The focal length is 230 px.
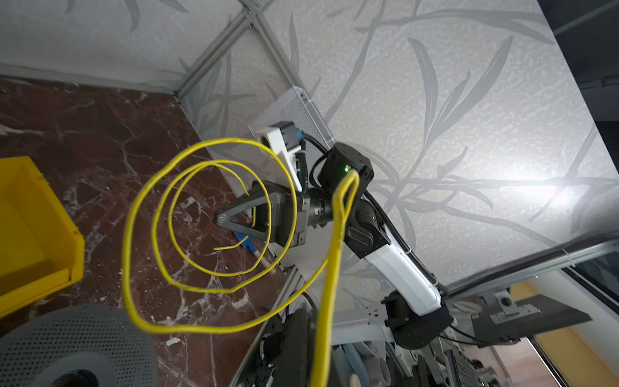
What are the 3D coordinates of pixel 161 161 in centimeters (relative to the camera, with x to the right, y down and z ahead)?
(-39.3, -7.9, 61.9)

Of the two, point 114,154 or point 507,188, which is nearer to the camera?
point 114,154

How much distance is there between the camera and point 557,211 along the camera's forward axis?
25.65 inches

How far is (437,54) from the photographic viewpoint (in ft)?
2.048

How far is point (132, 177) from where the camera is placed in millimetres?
535

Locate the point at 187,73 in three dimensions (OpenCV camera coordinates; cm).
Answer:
(-41.6, -38.3, 79.1)

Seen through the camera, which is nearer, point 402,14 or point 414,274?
point 414,274

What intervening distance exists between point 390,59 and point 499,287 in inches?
28.15

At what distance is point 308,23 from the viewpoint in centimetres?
68.2

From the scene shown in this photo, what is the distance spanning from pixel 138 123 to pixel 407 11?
76.6 centimetres

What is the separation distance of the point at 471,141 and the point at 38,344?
91.7 cm

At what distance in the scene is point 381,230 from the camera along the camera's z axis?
383 millimetres

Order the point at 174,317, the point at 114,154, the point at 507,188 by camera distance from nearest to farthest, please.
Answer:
the point at 174,317 → the point at 114,154 → the point at 507,188

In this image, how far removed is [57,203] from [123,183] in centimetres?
18.0

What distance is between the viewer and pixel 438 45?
0.619 m

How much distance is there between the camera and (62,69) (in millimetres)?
522

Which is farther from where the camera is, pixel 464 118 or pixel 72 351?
pixel 464 118

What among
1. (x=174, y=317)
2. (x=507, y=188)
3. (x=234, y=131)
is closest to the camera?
(x=174, y=317)

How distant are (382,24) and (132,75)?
71.6cm

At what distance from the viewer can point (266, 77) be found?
2.481 feet

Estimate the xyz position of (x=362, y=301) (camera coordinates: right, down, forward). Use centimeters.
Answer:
(19.8, 37.5, 88.5)

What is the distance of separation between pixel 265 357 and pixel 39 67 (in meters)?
0.784

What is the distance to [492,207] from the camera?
2.259ft
